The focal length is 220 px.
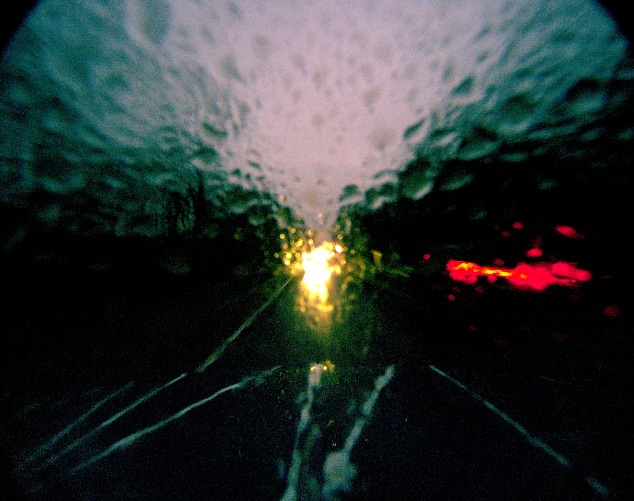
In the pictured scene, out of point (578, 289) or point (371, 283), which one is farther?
point (371, 283)

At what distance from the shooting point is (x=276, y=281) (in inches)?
542

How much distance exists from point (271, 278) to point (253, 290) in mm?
4428

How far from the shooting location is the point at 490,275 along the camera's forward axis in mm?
3606

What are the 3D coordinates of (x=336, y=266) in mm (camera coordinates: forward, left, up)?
(22890, -1885, -1385)

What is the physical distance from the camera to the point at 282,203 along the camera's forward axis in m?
42.3

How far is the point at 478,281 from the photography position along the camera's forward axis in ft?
12.8

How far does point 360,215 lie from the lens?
66.7 meters

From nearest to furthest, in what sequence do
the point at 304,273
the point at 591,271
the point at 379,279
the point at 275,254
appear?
the point at 591,271 → the point at 379,279 → the point at 304,273 → the point at 275,254

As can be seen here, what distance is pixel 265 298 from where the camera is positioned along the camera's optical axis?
8.57m

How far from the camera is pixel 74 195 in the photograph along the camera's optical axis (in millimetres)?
9239

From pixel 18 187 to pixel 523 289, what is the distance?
3225 cm

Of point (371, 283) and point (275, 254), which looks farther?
point (275, 254)

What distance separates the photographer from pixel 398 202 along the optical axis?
48122 millimetres

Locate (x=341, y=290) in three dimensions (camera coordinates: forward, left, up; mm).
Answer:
(9496, -984, -1586)

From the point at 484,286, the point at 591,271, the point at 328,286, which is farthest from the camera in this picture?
the point at 328,286

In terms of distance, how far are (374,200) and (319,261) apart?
2152 centimetres

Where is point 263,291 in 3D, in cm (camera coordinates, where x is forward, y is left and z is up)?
(1053, 258, -181)

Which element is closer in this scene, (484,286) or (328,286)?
(484,286)

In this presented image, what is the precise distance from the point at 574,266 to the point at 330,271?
1560 cm

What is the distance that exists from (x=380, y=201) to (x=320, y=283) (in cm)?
4387

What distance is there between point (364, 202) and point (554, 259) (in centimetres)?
6149

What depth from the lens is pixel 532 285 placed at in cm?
293
